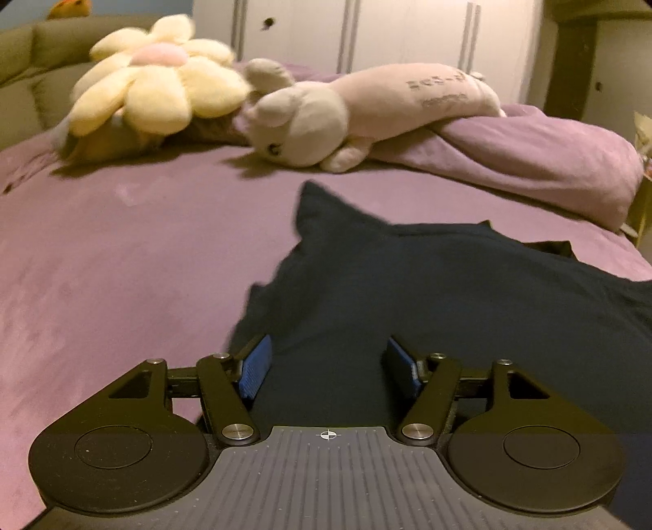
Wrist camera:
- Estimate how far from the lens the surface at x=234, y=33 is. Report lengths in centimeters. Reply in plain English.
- The camera is 165 cm from the surface at x=234, y=33.
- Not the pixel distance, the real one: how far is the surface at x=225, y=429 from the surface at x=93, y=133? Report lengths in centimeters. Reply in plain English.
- They're about 69 cm apart.
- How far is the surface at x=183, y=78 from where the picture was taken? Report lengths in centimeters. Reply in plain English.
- 51 cm, roughly.
